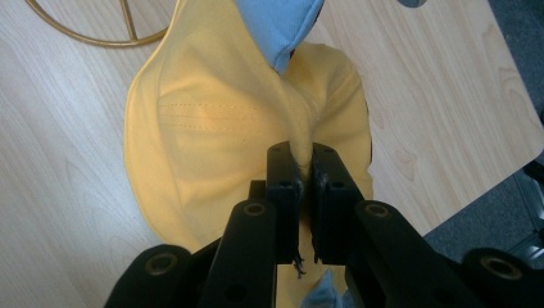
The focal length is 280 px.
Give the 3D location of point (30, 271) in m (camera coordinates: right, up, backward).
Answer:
(-0.205, -0.100, -0.236)

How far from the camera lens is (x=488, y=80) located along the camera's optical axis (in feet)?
1.07

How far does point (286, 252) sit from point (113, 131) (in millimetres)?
226

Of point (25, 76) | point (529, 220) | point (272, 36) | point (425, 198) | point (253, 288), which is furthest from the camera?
point (529, 220)

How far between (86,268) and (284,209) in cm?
25.0

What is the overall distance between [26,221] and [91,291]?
0.08m

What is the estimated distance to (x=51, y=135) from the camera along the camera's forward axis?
0.24 metres

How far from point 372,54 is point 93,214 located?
0.32 m

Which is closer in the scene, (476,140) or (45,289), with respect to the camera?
(45,289)

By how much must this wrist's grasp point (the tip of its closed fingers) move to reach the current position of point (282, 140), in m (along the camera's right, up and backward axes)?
(-0.004, 0.012, -0.010)

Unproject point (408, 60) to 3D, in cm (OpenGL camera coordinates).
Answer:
(15.1, 10.2, -30.6)

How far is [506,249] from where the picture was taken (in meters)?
1.08

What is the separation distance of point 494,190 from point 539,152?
2.929ft

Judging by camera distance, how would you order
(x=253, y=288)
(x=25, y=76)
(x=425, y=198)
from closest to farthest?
1. (x=253, y=288)
2. (x=25, y=76)
3. (x=425, y=198)

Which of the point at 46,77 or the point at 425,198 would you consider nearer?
the point at 46,77

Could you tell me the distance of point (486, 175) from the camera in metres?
0.33

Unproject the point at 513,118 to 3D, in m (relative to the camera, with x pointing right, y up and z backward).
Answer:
(0.293, 0.042, -0.334)

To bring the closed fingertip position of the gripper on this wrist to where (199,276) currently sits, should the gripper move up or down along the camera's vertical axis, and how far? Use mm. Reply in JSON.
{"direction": "down", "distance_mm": 22}

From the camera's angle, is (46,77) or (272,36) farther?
(46,77)

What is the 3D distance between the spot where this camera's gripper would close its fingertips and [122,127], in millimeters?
199

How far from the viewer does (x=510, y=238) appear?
1.08 meters

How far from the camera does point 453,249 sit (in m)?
1.03

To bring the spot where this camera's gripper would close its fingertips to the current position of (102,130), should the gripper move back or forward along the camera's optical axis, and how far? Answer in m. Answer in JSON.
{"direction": "forward", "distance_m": 0.134}

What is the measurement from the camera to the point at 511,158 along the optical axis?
0.33 m

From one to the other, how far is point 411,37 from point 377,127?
108 mm

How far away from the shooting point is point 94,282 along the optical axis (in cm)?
24.6

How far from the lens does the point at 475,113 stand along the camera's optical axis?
323 millimetres
